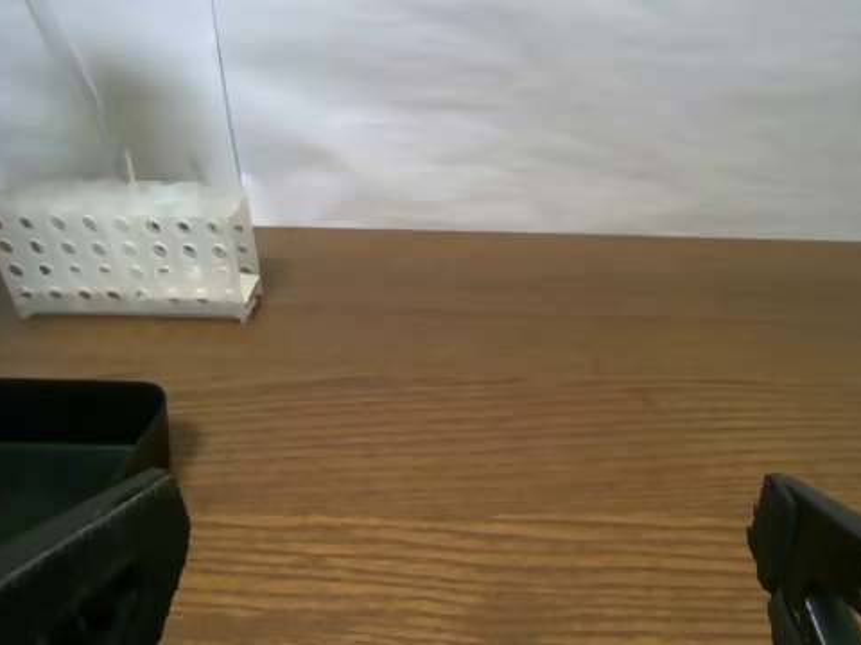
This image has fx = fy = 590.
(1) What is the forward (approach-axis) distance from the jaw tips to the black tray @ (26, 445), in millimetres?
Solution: It's 156 millimetres.
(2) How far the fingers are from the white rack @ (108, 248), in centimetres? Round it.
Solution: I'd put it at 44 centimetres.
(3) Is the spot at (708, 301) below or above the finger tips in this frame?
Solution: In the frame, the spot at (708, 301) is above the finger tips.
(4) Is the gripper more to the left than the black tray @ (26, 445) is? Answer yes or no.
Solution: No
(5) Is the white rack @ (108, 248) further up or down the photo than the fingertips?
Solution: In the photo, the white rack @ (108, 248) appears further up.
